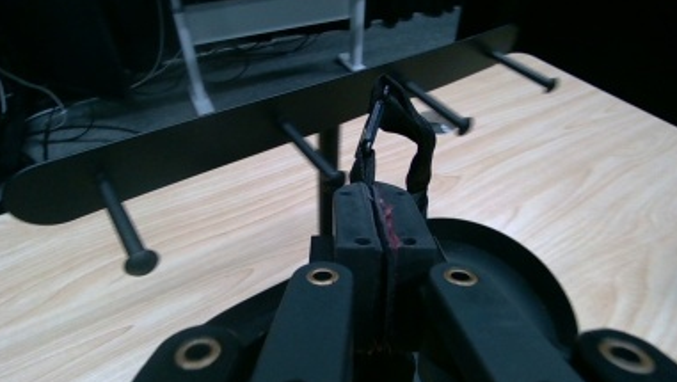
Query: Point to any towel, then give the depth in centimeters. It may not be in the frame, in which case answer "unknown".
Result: unknown
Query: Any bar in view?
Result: Yes
